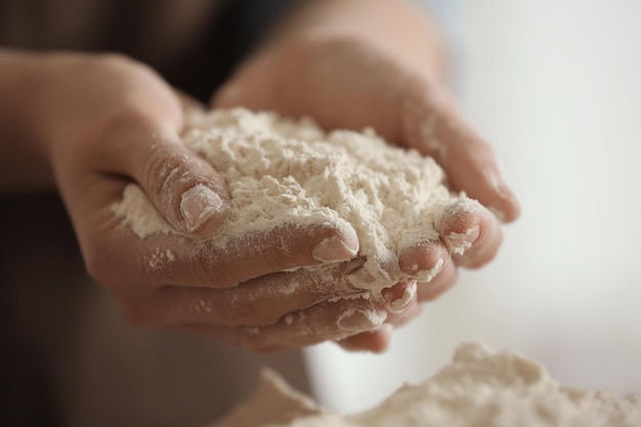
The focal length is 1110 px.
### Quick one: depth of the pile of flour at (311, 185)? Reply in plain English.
It's roughly 33 cm from the lens.

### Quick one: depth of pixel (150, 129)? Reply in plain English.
It's roughly 36 cm from the lens.

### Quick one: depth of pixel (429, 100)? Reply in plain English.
It's roughly 39 cm from the lens.

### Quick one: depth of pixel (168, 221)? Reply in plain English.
It's roughly 33 cm from the lens.

